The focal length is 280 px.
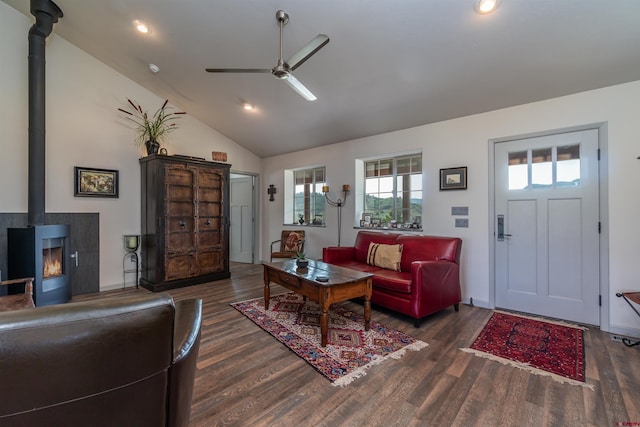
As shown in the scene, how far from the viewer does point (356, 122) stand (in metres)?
4.33

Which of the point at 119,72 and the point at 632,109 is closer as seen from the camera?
the point at 632,109

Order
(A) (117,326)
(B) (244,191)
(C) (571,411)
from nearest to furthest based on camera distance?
1. (A) (117,326)
2. (C) (571,411)
3. (B) (244,191)

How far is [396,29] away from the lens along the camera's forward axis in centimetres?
261

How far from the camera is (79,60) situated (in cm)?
396

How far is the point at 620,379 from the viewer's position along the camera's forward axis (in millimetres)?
2010

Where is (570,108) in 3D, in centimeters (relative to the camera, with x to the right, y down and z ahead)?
(266, -111, 299)

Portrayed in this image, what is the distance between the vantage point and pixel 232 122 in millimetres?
5082

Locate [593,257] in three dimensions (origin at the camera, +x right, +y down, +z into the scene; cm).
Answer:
(286, 46, 295)

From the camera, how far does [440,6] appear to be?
7.60 ft

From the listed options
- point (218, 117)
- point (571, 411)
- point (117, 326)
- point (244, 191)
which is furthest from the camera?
point (244, 191)

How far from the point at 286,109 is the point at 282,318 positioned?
120 inches

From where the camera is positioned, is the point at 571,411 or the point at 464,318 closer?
the point at 571,411

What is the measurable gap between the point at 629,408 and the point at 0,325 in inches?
117

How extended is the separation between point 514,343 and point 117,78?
6.09 metres

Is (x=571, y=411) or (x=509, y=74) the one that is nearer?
(x=571, y=411)

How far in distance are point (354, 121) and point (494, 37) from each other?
209cm

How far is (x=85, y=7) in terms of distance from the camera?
3205 mm

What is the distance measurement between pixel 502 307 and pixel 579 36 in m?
2.88

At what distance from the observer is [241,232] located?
6.60 meters

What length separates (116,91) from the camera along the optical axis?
4.30m

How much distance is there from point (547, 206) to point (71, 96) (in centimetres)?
626

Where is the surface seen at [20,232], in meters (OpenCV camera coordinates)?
(-3.39, 0.22, 3.20)
